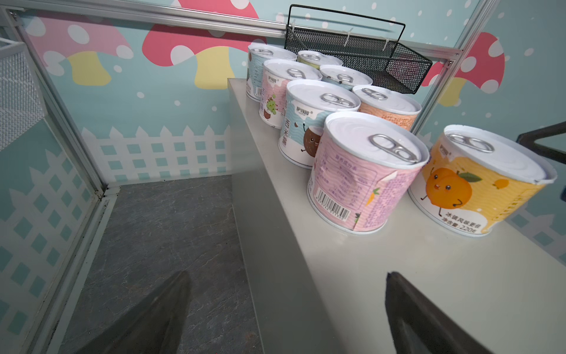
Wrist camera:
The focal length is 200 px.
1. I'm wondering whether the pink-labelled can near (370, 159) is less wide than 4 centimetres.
no
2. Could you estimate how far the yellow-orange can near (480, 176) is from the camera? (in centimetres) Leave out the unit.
14.4
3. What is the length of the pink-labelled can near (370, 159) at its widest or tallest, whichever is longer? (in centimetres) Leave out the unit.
9.4
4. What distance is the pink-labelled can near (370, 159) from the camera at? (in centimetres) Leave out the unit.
11.7
